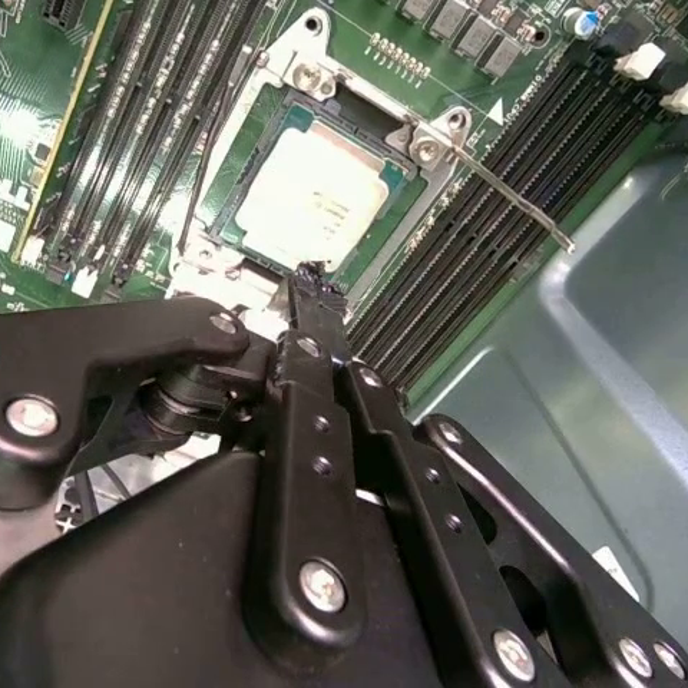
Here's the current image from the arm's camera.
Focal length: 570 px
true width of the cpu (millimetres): 42
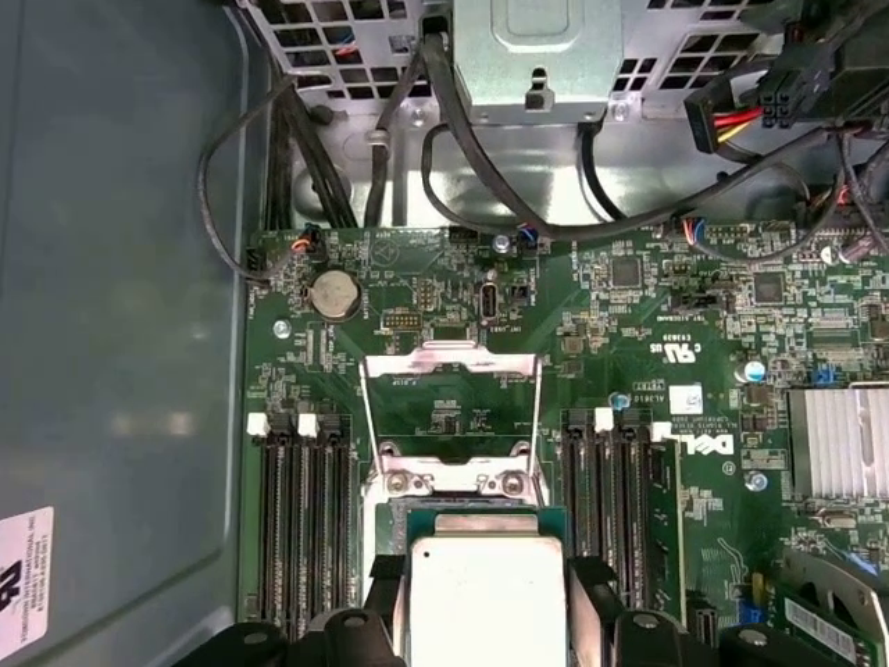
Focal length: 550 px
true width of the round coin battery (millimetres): 23
